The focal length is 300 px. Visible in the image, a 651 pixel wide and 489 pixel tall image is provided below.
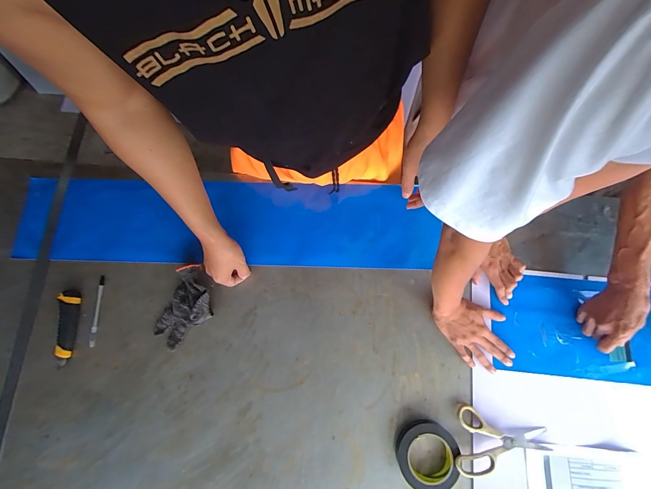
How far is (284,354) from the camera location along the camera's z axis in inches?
23.96

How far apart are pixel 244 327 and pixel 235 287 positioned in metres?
0.09

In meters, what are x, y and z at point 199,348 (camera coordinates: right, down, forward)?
(-0.260, 0.215, 0.613)

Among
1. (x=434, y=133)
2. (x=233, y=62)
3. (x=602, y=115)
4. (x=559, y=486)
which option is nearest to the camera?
(x=602, y=115)

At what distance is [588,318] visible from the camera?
574 millimetres

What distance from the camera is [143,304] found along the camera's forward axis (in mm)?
638

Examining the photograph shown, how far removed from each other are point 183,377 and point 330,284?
0.35 m

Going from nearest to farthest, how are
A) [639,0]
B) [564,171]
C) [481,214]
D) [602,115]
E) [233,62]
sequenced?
[639,0] → [602,115] → [564,171] → [233,62] → [481,214]

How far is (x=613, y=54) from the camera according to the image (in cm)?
16.2

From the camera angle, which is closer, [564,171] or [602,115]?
[602,115]

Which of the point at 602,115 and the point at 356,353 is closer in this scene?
the point at 602,115

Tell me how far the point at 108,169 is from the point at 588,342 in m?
1.13

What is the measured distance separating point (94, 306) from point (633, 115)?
2.798 feet

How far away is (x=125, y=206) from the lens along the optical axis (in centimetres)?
71.0

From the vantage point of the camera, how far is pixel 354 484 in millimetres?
553

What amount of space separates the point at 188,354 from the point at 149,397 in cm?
10.7

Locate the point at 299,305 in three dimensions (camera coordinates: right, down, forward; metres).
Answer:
(-0.055, 0.131, 0.633)

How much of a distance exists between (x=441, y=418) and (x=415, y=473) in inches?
4.20

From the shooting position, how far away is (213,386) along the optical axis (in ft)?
1.96

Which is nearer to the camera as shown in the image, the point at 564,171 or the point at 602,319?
the point at 564,171

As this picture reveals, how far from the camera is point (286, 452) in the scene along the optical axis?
0.57 m

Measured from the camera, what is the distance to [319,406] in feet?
1.92

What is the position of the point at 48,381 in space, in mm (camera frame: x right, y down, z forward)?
(-577, 284, 617)
